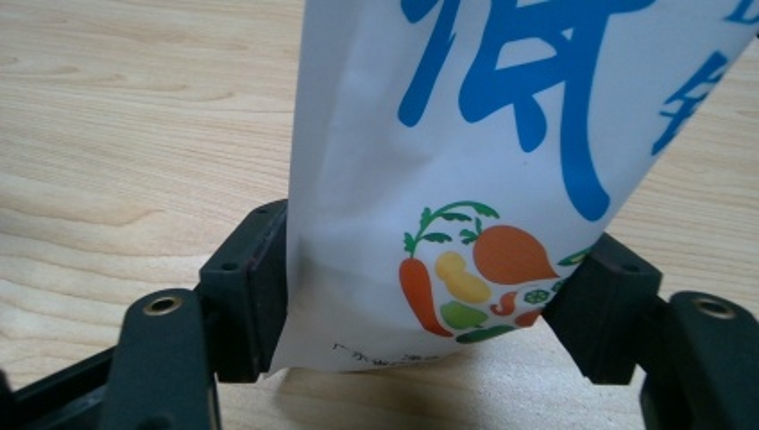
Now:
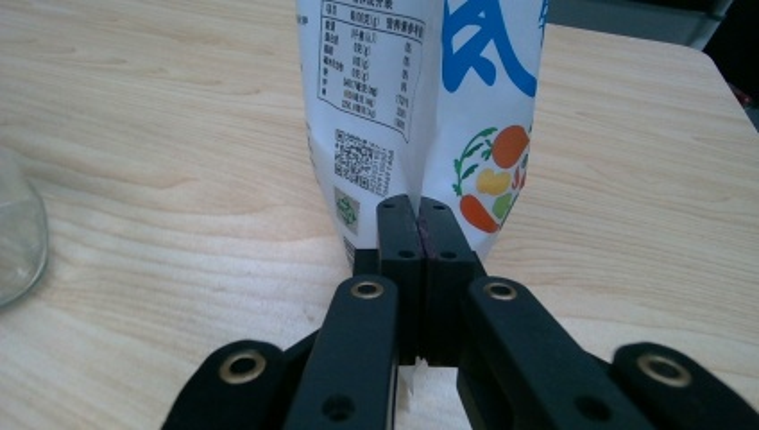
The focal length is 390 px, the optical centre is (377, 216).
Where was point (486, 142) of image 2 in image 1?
moved
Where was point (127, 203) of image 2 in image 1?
[79, 248]
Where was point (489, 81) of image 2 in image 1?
moved
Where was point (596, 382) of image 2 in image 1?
on the gripper
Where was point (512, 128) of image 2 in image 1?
moved
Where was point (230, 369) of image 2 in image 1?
on the gripper
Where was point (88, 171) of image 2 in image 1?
[31, 210]
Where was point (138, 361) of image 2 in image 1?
out of view
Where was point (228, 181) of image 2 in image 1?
[199, 210]
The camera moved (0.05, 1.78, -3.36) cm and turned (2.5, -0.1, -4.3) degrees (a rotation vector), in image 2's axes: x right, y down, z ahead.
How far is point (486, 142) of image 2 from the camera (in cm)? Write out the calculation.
In image 1: it moved, so can't triangulate
Estimated depth ≈ 10.7 cm
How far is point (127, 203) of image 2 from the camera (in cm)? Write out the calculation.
In image 1: (79, 248)
Lens distortion: small
Without the rotation = (79, 248) rotated by (-2.5, 0.1, 4.3) degrees = (77, 243)
Shift in x = 77 - 127 = -50 px
Pixels from centre = 77 - 377 = -300 px
Depth = (focal length × move right - pixels from centre × move ahead) / shift = (390 × 0.05 - (-300) × (-3.36)) / (-50) = (19.5 - 1008) / (-50) = -988.5 / (-50) = 19.8 cm
